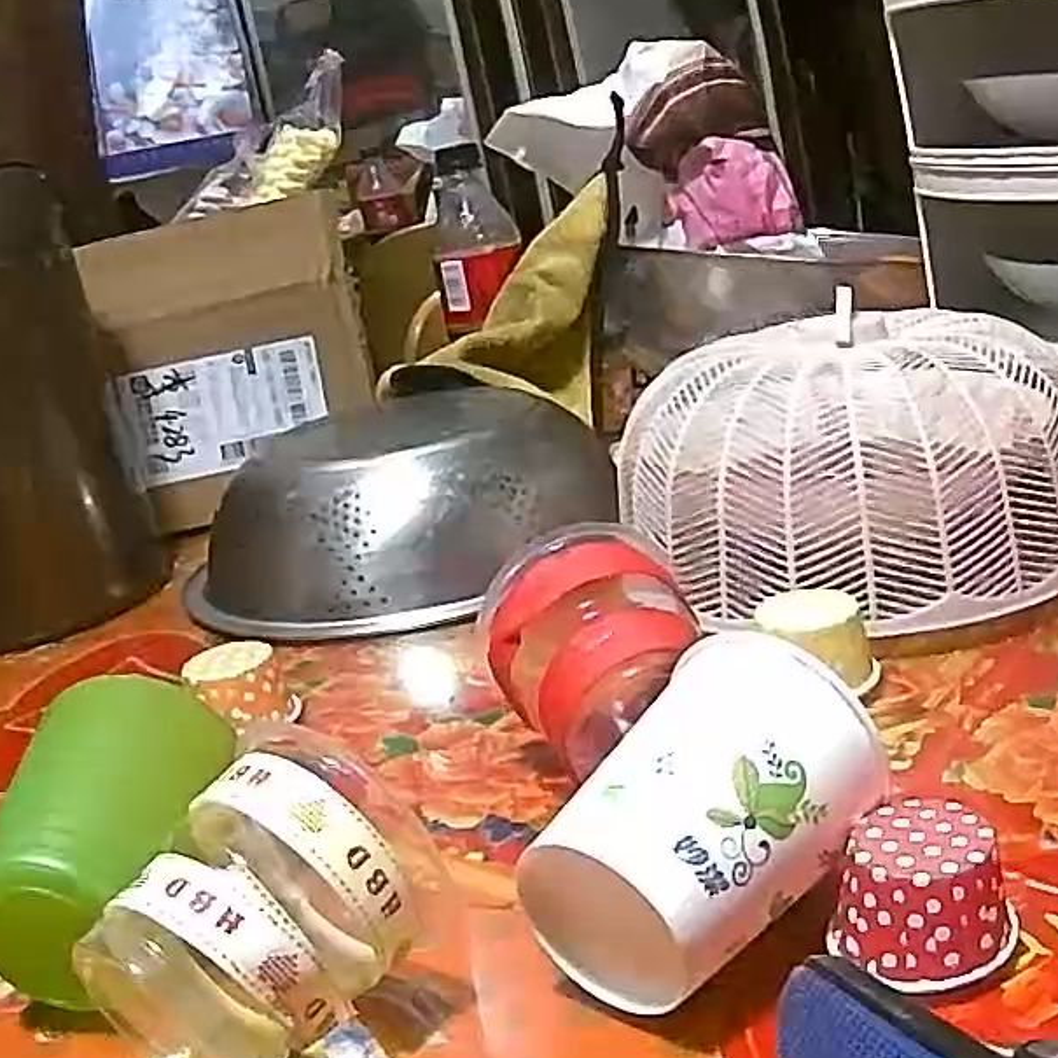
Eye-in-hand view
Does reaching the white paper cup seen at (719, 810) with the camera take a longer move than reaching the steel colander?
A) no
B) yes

A)

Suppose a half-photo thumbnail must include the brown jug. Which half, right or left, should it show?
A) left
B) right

A)

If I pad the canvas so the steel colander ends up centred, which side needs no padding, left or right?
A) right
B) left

A)

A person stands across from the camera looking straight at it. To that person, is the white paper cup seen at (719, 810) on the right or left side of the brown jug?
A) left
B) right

A)

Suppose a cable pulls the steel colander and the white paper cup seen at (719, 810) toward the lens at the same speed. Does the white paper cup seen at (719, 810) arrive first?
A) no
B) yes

B)

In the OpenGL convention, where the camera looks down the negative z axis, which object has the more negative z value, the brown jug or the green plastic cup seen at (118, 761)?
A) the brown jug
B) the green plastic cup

A)

